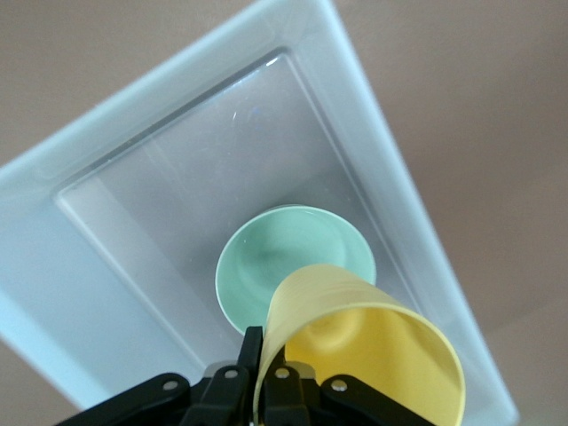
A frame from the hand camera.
- Range to the bowl located at (285, 257)?
- roughly 30.2 centimeters
- Determine whether point (37, 306) is positioned farther from the camera than point (543, 121).
- no
- Say how far the bowl located at (285, 257) is from point (491, 59).
- roughly 22.7 centimeters
- Which of the two, point (491, 59) or point (161, 411), is further from the camera?
- point (491, 59)
- Compare the depth of point (232, 268) and point (105, 386); which is closer to the camera?
- point (105, 386)
- Estimate the true distance between point (105, 386) and point (543, 121).
- roughly 39.0 centimeters
- Guess how far point (133, 243) is from the lens.
- roughly 28.7 centimeters
